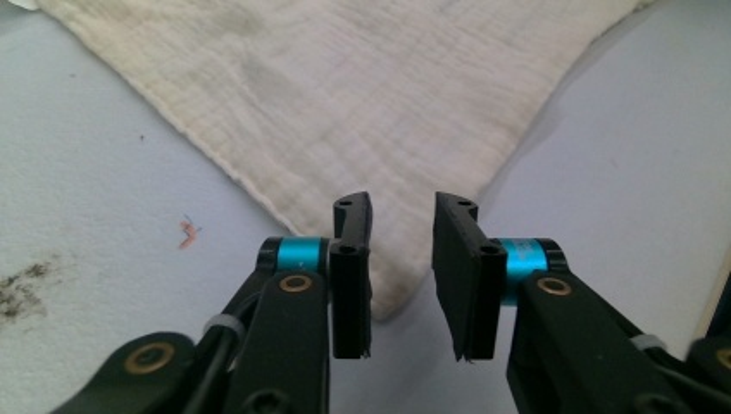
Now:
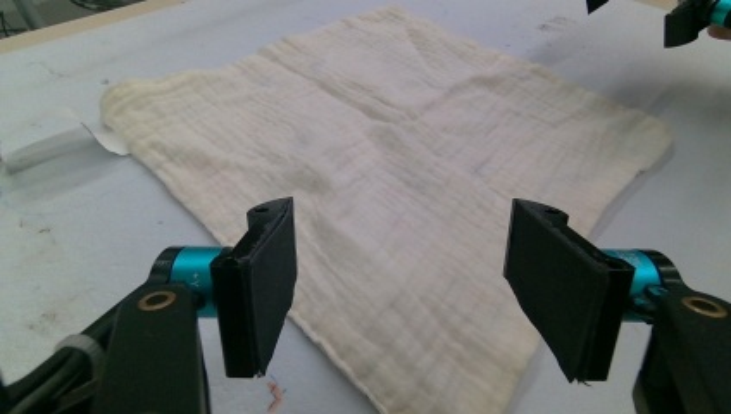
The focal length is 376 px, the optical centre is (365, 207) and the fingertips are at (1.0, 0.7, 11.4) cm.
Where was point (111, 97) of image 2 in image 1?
out of view
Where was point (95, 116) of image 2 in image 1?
out of view
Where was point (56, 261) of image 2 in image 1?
out of view
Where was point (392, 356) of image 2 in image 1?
[317, 186]
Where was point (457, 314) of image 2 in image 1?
[402, 149]
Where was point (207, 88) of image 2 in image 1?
out of view
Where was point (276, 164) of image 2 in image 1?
[206, 10]
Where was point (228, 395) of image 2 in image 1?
[137, 235]
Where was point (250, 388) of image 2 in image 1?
[162, 228]
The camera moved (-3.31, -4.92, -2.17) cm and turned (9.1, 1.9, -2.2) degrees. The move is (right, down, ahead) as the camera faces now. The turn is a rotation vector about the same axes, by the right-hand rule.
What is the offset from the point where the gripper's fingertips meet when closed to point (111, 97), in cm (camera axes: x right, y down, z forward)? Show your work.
In image 1: out of view, so can't triangulate
Depth by eye ≈ 25.6 cm
Right of the camera ≈ -17.6 cm
Down from the camera ≈ -7.6 cm
From the fingertips = (right, down, depth) - fingertips = (-17.6, -7.6, 25.6) - (1.0, 0.7, 11.4) = (-18.6, -8.3, 14.2) cm
Between the fingers? no
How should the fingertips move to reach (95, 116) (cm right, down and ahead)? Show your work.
In image 1: out of view, so can't triangulate
Depth by eye ≈ 25.6 cm
Right of the camera ≈ -18.6 cm
Down from the camera ≈ -6.2 cm
From the fingertips = (right, down, depth) - fingertips = (-18.6, -6.2, 25.6) - (1.0, 0.7, 11.4) = (-19.6, -6.9, 14.2) cm
Between the fingers? no
